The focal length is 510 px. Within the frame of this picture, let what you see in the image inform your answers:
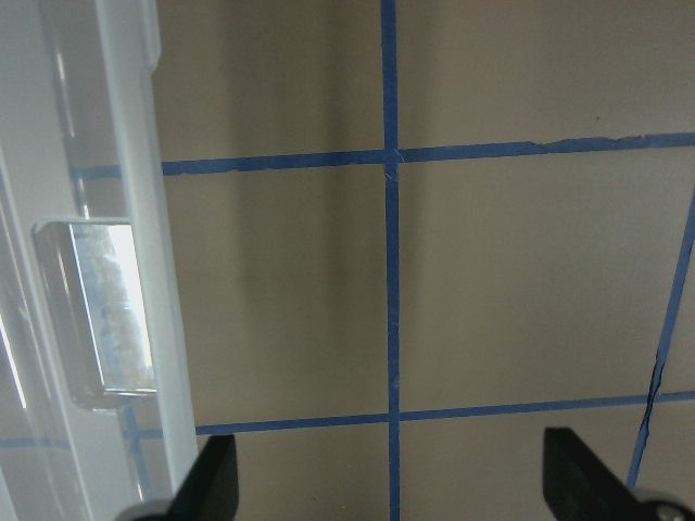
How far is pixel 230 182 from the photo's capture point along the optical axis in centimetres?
37.2

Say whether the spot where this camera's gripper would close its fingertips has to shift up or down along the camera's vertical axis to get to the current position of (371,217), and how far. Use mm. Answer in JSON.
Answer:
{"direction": "up", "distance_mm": 91}

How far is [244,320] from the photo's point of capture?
1.373 ft

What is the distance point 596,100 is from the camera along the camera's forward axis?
362 millimetres

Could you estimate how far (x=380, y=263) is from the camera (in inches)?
15.90

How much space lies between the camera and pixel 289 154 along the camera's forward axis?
1.203ft

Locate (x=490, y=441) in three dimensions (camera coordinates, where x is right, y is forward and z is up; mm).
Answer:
(134, 482, -173)

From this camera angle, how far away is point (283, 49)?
33.9cm

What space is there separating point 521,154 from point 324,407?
0.895 ft

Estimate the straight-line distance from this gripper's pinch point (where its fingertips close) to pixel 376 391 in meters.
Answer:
0.299

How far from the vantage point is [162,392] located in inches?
8.21

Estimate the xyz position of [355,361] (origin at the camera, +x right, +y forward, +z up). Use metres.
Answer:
(0.005, 0.439, -0.088)

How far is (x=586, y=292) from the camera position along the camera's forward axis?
0.423 meters

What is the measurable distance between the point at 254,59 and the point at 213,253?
0.482ft

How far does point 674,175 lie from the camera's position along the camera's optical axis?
38.6cm

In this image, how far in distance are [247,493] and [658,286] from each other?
42.1 cm

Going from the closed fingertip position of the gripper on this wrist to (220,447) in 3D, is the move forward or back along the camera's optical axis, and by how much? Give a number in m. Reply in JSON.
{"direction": "back", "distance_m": 0.025}

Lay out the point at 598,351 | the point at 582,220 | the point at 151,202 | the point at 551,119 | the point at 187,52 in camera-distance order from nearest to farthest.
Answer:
the point at 151,202 → the point at 187,52 → the point at 551,119 → the point at 582,220 → the point at 598,351

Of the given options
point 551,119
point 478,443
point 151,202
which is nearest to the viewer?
point 151,202

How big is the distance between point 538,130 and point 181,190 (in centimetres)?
26.5

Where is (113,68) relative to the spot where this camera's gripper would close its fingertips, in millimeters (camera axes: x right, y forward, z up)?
(-86, -3, 118)

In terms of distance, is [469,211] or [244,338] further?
[244,338]

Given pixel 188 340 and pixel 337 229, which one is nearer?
pixel 337 229

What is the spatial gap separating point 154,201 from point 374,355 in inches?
11.55

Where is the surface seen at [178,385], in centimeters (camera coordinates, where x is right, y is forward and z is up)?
(-7.1, 20.9, -5.2)

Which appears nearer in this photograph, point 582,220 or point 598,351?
point 582,220

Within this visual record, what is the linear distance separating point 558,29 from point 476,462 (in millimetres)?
385
